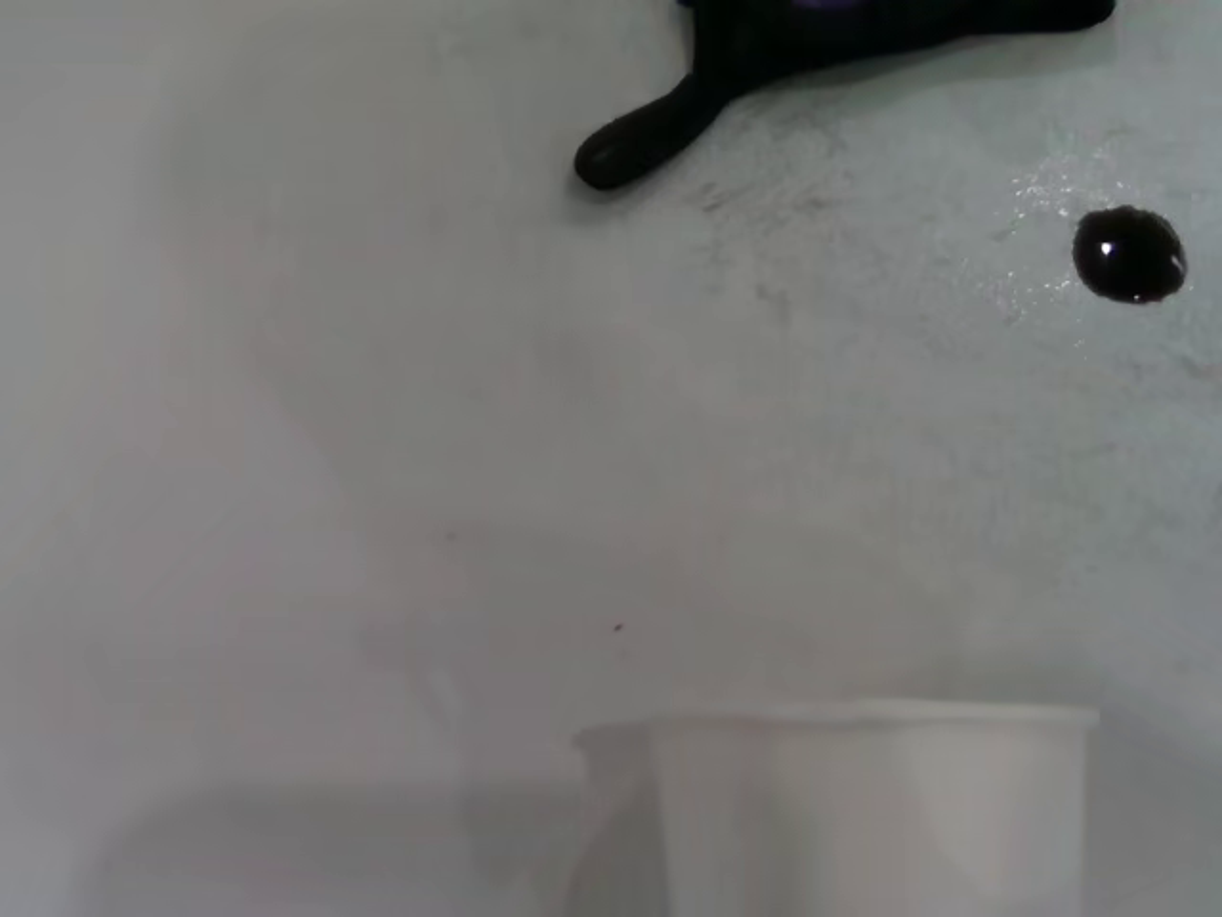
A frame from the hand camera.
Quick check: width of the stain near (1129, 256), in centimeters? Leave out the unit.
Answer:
2.5
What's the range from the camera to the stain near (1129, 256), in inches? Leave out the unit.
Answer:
10.5
